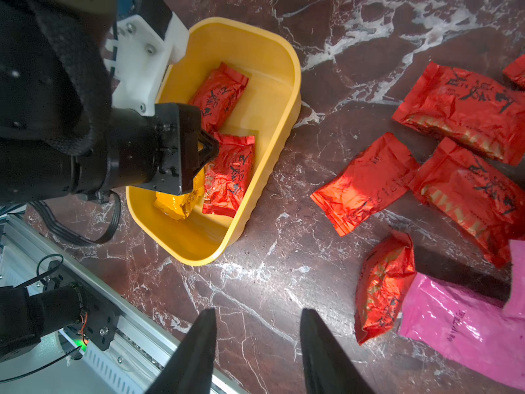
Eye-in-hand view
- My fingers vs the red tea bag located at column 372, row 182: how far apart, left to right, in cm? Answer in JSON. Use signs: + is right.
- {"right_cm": 11.2}
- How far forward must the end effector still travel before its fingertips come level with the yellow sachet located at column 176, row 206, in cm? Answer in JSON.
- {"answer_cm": 18.5}
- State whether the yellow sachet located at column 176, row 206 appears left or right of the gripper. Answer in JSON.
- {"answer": "left"}
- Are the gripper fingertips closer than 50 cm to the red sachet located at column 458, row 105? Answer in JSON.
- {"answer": true}
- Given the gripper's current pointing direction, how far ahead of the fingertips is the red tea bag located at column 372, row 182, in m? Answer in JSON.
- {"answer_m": 0.137}
